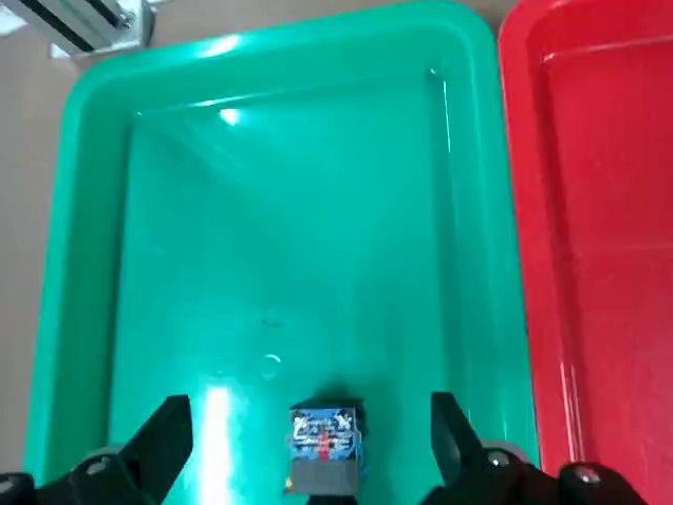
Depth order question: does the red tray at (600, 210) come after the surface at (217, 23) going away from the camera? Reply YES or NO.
NO
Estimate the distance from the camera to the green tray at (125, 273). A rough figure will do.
262 millimetres
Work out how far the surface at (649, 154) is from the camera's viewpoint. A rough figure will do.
209 millimetres
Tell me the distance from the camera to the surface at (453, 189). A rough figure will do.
225 millimetres
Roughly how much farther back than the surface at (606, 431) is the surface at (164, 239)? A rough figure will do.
70 millimetres
